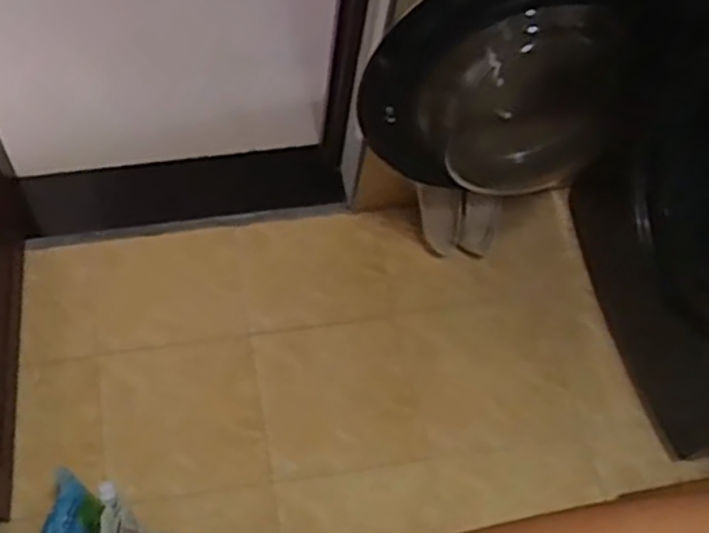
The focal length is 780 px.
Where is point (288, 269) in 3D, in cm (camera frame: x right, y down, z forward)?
(-14.3, 1.0, 168.5)

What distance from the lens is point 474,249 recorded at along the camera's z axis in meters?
1.679

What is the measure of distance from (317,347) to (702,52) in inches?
31.60

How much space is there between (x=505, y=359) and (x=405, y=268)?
30.0 centimetres

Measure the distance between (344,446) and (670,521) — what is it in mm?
1100

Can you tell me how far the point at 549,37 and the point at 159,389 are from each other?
0.887 meters

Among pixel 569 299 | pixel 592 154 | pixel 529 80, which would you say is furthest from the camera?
pixel 569 299

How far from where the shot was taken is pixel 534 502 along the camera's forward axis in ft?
4.654

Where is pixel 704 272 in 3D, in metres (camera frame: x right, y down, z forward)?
(0.556, 0.016, 1.334)

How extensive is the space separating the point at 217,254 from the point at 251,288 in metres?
0.102

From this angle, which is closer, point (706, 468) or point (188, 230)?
point (706, 468)

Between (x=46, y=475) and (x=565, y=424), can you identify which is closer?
(x=46, y=475)

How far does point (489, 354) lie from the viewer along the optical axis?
5.103ft

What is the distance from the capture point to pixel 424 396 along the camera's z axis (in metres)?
1.508

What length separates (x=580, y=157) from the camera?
140.1 centimetres

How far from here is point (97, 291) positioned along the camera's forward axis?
61.04 inches

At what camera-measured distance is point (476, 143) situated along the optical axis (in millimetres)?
1384

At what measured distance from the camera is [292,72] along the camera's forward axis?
190.3 cm

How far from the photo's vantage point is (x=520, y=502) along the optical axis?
1417 mm

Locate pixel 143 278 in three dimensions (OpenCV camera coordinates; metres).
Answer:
(-0.439, 0.024, 1.596)

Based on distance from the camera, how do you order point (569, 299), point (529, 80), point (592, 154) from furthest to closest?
1. point (569, 299)
2. point (592, 154)
3. point (529, 80)

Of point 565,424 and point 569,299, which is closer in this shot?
point 565,424

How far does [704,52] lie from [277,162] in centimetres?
88.8
